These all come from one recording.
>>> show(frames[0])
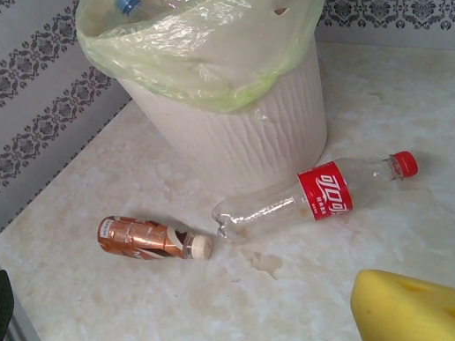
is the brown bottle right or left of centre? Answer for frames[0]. Left
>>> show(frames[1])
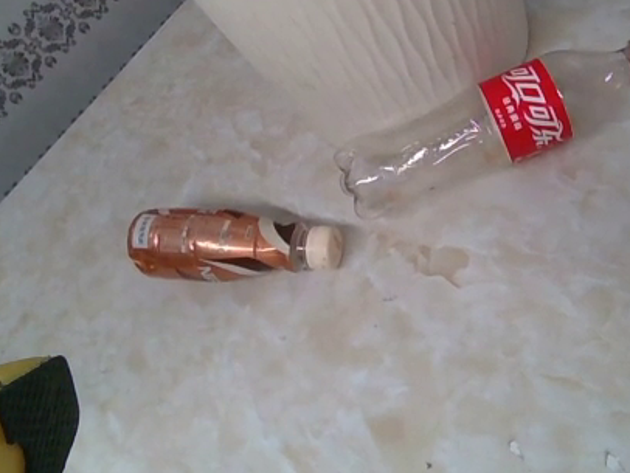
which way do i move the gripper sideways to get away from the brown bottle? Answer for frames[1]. Right
